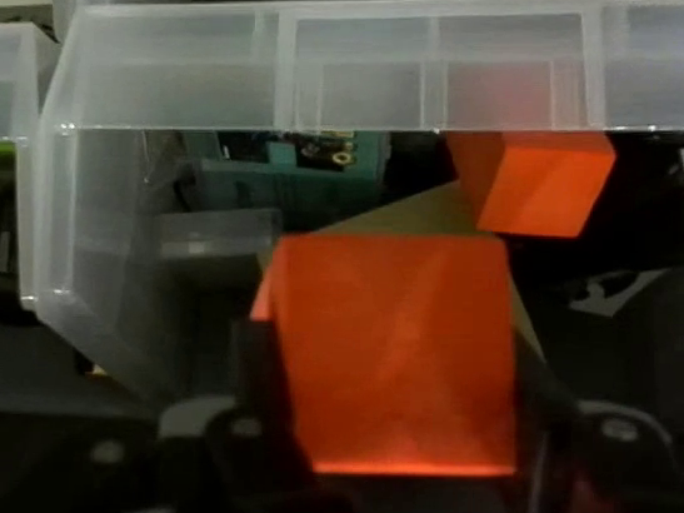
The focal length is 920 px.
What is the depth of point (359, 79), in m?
0.314
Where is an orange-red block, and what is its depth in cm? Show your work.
Location: (532, 173)
Edge pixels: (462, 185), (604, 185)
Span in pixels = 604 - 462 = 142 px
Actual span ≈ 4.7 cm
Depth = focal length · actual span / span in pixels = 920 · 4.7 / 142 = 30.5 cm
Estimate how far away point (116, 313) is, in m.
0.393
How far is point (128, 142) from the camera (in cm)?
39.5
